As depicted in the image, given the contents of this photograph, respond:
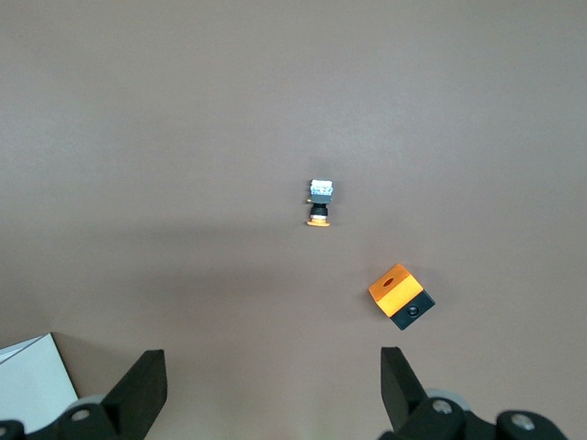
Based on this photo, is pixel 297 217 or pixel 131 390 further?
pixel 297 217

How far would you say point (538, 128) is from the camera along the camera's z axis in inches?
23.83

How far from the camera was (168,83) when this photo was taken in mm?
611

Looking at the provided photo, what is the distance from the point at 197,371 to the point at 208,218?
0.29m

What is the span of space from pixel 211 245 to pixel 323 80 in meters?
0.34

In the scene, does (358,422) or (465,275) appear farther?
(358,422)

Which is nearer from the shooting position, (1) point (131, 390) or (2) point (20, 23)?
(1) point (131, 390)

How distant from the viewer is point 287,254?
64.6 centimetres

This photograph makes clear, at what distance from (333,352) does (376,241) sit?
0.22 m

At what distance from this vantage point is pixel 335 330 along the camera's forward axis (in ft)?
2.18

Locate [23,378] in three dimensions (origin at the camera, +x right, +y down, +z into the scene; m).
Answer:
(-0.432, 0.253, 0.584)

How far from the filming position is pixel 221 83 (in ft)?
2.00

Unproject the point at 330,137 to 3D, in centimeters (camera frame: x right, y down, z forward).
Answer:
(6.3, -13.9, 61.7)

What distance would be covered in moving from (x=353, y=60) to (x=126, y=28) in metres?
0.38

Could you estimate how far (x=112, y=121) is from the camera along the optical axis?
2.039 ft

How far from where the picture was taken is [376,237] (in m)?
0.64

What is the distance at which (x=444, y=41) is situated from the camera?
59.0 centimetres

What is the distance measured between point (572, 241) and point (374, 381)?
43.1 centimetres

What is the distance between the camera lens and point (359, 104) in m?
0.61

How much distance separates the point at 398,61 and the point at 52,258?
691 mm

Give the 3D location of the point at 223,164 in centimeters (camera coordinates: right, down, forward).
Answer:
(-11.9, -9.5, 62.7)
